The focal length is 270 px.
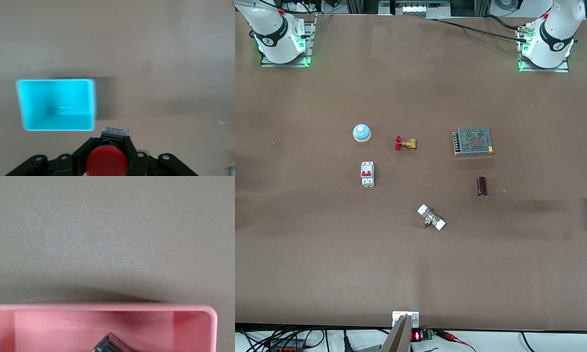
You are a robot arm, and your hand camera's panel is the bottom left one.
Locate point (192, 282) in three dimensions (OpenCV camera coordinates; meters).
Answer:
(0.060, 0.015, 0.210)

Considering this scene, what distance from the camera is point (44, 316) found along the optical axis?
206 millimetres

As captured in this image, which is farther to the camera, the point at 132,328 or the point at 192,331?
the point at 132,328

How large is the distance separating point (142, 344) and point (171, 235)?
3.56 inches

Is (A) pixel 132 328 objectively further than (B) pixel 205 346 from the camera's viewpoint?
Yes

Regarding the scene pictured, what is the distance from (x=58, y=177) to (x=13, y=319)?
115 mm

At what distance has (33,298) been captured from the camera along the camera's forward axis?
0.684ft

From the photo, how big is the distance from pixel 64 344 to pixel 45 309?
74 millimetres

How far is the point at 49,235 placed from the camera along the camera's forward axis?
21.0 cm

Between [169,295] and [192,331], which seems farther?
[169,295]

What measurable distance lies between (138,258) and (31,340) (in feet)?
0.346

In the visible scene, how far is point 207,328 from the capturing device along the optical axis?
14.6 cm

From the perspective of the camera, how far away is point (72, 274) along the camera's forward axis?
0.209 metres

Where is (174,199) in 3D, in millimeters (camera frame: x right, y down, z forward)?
(45, -51, 212)

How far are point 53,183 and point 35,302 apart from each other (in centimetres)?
9.3

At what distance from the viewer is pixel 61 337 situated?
0.676 feet

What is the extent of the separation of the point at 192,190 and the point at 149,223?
4.3cm

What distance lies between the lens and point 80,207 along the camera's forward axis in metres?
0.211

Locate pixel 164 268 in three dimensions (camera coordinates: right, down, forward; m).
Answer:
(0.038, 0.004, 0.210)

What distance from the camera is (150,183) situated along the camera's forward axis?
0.696 ft

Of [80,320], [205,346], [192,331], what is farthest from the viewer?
[80,320]

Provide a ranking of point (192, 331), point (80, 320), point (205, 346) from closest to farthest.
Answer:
1. point (205, 346)
2. point (192, 331)
3. point (80, 320)

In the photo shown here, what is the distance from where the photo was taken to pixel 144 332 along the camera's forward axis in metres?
0.207
